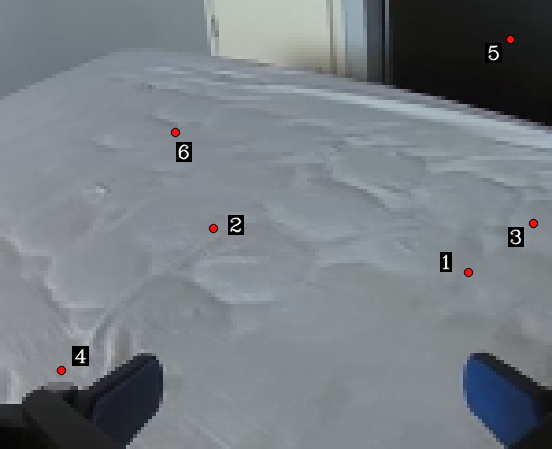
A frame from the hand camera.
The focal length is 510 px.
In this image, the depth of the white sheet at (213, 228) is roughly 561 millimeters.
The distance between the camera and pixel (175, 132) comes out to 792 millimeters.
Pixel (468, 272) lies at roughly 445 millimeters from the camera.
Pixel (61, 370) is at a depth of 415 millimeters.
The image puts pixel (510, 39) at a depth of 1492 millimeters.
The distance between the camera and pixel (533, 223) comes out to 491 millimeters.
